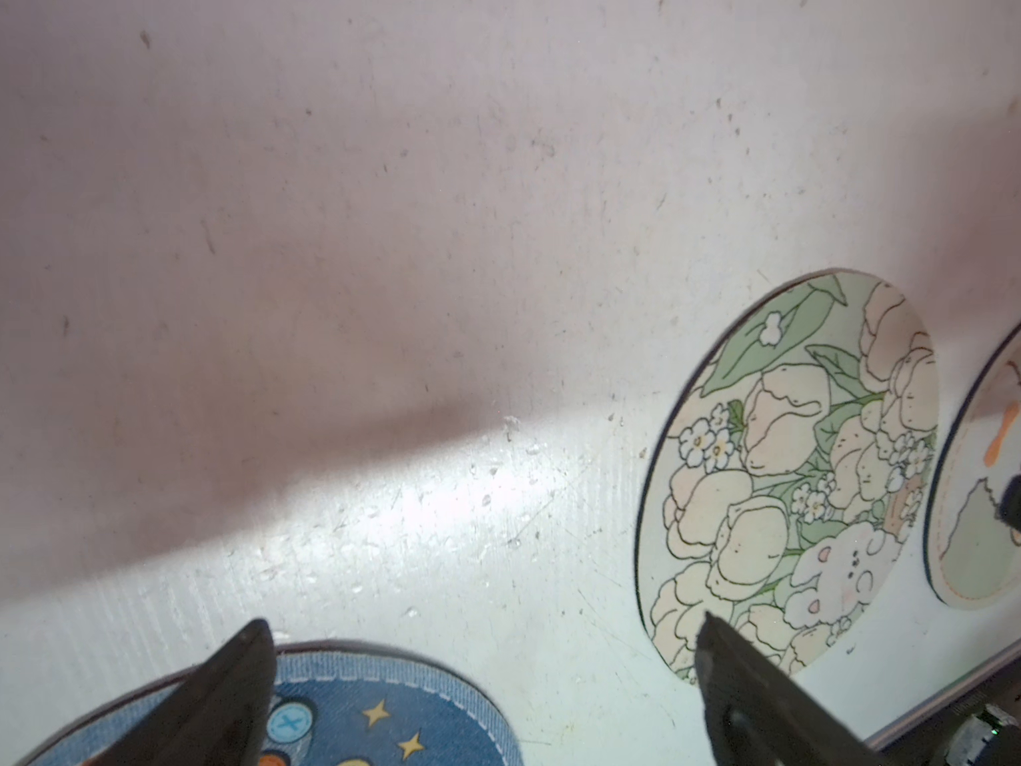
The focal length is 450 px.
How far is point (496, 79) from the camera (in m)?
0.115
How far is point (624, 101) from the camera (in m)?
0.128
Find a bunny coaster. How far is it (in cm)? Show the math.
Location: (792, 460)
Edges: (678, 675), (895, 288)
Size in pixels = sqrt((895 - 678)^2 + (675 - 288)^2) = 444 px
Real size: about 17.7 cm
Distance from the camera = focal length * real size / size in pixels = 450 * 17.7 / 444 = 17.9 cm
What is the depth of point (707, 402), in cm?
16.3
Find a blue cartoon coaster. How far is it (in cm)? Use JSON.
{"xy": [379, 726], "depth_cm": 14.4}
